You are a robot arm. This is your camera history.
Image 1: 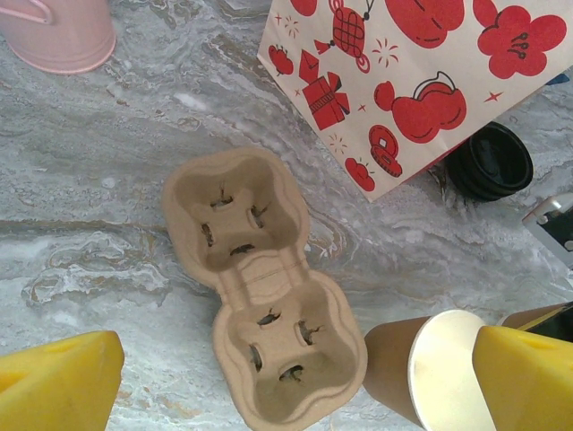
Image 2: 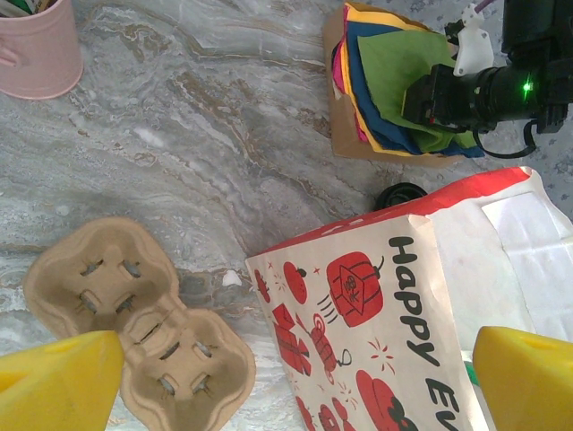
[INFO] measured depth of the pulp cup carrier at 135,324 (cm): 29.6
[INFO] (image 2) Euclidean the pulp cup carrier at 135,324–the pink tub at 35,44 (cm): 24.1
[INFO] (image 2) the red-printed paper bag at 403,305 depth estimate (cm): 18.8
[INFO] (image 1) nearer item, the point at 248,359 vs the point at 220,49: point at 248,359
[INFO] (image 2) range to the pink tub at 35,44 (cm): 27.8
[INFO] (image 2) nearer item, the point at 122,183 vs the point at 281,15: point at 122,183
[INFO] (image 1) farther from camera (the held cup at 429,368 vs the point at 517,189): point at 517,189
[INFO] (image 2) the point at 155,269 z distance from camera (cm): 32.2
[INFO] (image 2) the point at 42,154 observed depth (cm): 33.8
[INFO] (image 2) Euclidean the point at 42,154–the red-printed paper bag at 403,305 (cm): 35.4
